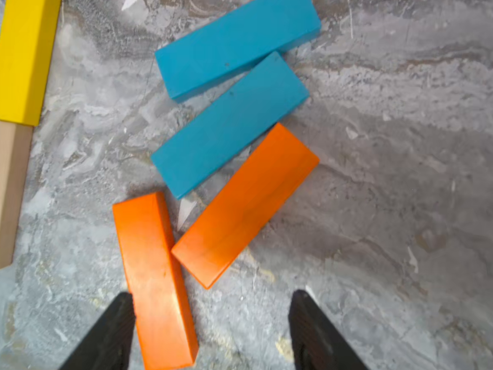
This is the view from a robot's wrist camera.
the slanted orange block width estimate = 3 centimeters
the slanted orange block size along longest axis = 9 centimeters
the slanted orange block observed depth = 15 centimeters
